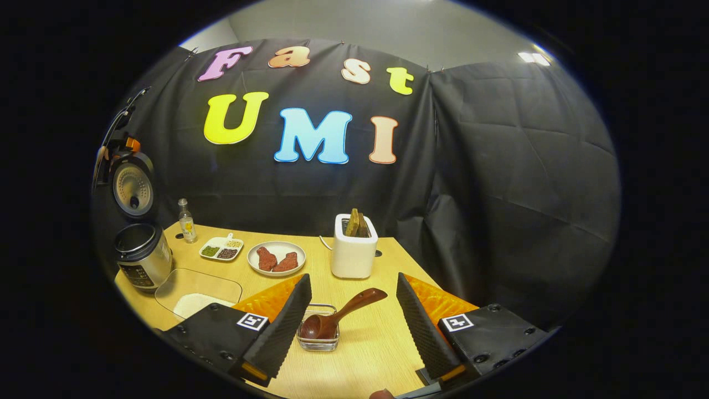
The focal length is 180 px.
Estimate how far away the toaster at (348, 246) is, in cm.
50.6
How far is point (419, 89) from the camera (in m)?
0.929
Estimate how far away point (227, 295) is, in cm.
31.4
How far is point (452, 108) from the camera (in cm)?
81.8
